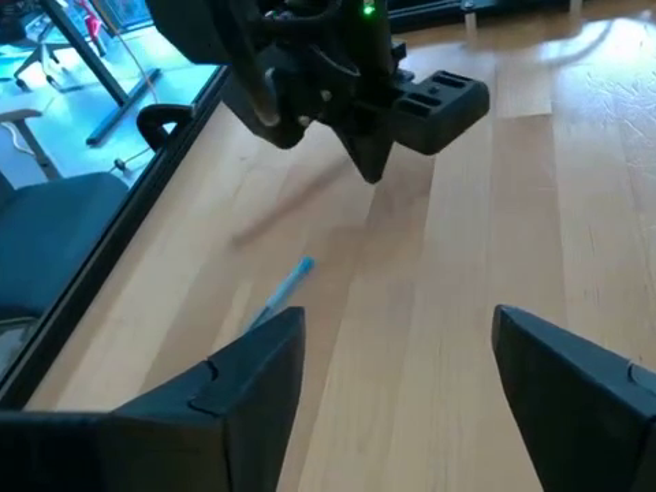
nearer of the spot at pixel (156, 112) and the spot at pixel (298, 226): The spot at pixel (298, 226).
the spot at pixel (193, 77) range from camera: 301 cm.
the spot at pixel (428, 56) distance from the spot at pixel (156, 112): 33 cm.
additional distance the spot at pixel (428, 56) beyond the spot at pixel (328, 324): 19 cm.
